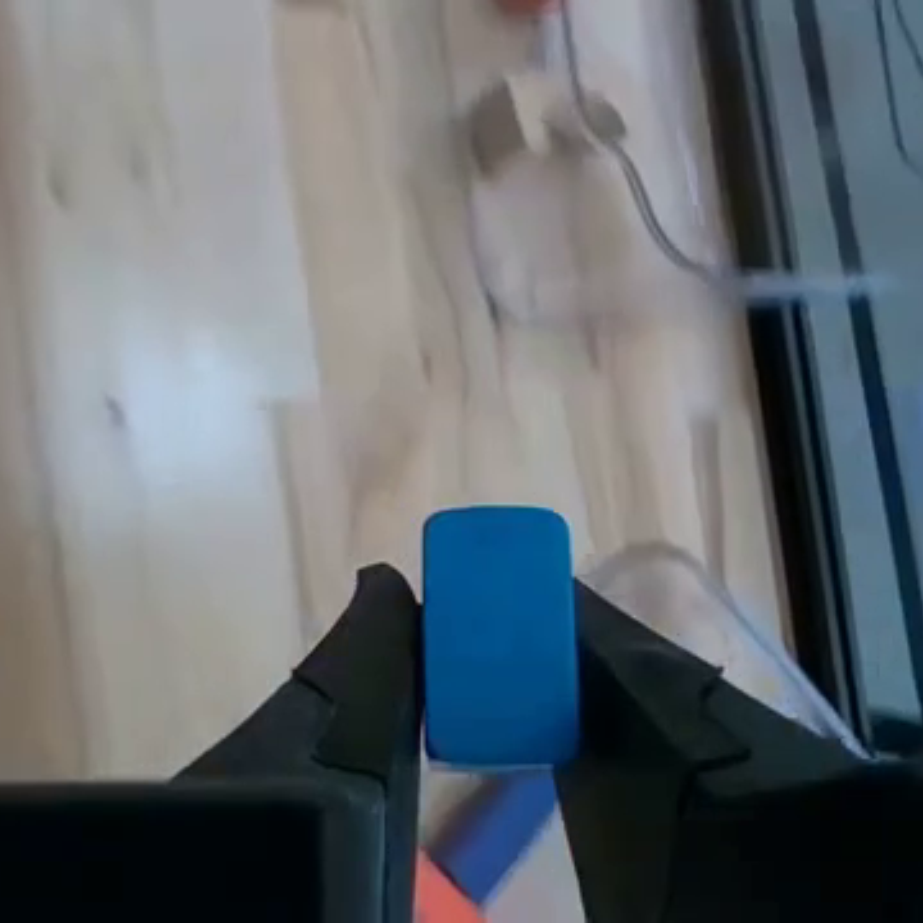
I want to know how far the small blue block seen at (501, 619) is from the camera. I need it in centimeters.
8.4cm
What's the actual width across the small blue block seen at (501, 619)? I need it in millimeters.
15mm
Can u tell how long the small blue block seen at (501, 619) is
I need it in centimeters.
2.6cm
